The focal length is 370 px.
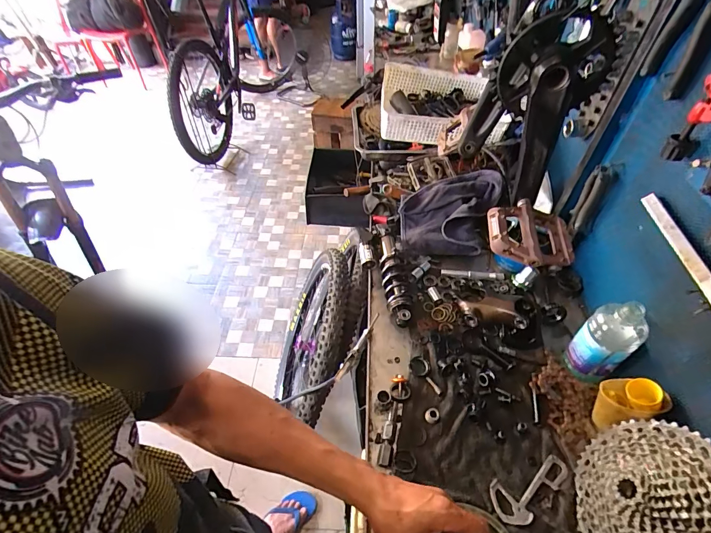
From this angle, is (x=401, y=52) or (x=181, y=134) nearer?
(x=401, y=52)

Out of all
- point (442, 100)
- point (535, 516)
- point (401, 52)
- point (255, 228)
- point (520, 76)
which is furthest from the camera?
point (255, 228)

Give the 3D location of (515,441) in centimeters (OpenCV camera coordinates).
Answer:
(24.5, 26.9, 56.0)

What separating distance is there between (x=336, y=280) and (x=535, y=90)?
2.386 ft

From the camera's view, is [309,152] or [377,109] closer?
[377,109]

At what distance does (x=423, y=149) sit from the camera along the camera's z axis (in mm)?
979

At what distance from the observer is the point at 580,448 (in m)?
0.552

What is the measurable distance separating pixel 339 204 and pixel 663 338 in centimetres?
90.4

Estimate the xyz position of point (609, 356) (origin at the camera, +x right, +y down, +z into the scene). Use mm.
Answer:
(397, 142, 572)

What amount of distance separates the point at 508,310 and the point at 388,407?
280 mm

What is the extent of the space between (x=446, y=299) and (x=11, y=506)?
25.93 inches

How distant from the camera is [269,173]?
98.25 inches

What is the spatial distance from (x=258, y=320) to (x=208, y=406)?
4.386 feet

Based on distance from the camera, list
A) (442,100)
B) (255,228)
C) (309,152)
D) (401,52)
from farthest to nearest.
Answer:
(309,152) → (255,228) → (401,52) → (442,100)

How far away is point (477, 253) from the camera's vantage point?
0.804m

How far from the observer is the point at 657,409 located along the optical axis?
1.626ft

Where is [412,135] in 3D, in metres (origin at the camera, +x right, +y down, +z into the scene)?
(0.146, -0.337, 0.939)

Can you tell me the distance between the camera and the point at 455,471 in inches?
21.01

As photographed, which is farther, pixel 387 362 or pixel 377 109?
pixel 377 109

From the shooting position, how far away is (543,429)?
56.9cm

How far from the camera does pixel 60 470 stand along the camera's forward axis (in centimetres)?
20.1

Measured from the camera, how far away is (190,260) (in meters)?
2.004

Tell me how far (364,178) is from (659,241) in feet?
3.090
